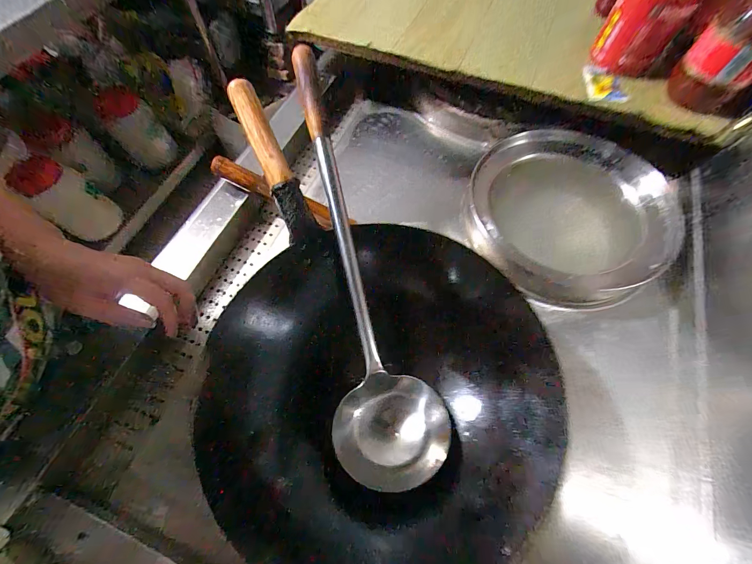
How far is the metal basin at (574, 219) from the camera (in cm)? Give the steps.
Edge pixels: (464, 219), (683, 219)
Actual span ~ 34.1 cm
Apparent span = 683 - 464 = 219 px
Focal length ~ 320 px
Distance = focal length * actual span / apparent span = 320 * 34.1 / 219 = 49.8 cm
